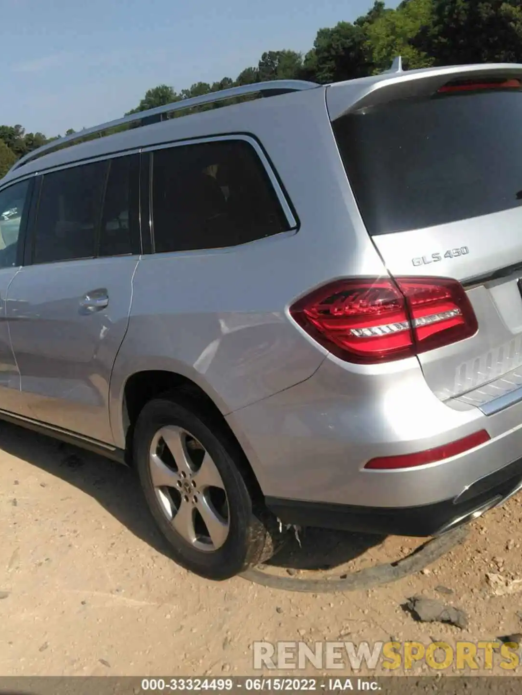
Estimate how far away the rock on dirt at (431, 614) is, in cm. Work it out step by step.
Edges: (402, 606), (467, 617)
Physical span ≈ 25.1 cm
Apparent span = √((467 − 402)² + (617 − 606)²) = 66 px
Focal length ≈ 720 px
Depth = focal length × physical span / apparent span = 720 × 25.1 / 66 = 273.8 cm
